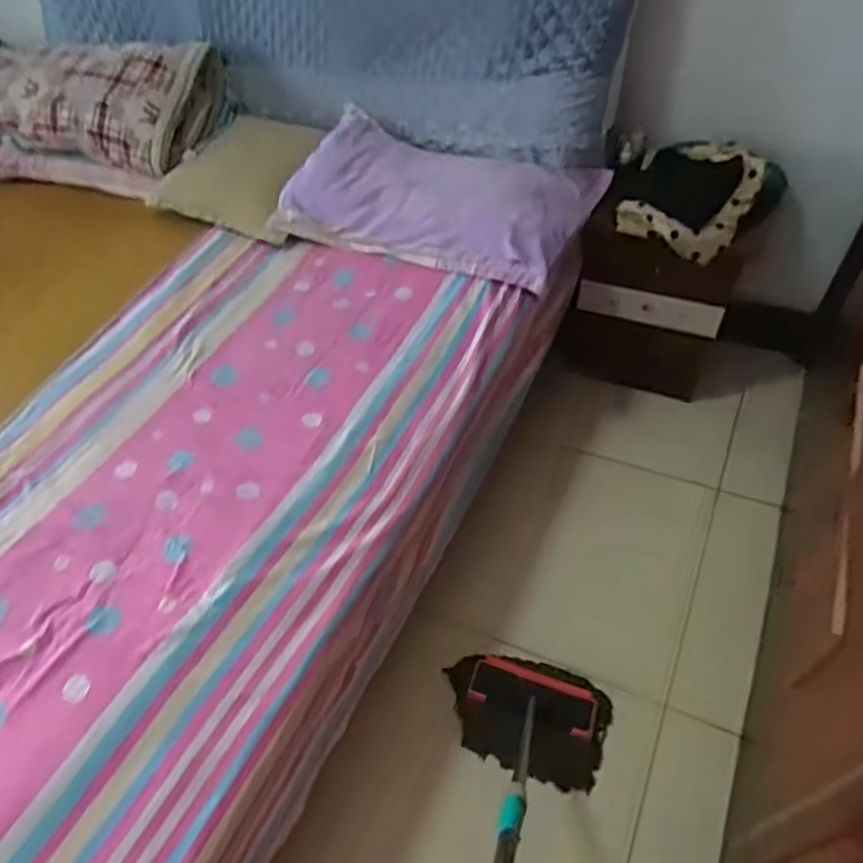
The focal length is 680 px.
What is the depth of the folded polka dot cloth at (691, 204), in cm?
155.3
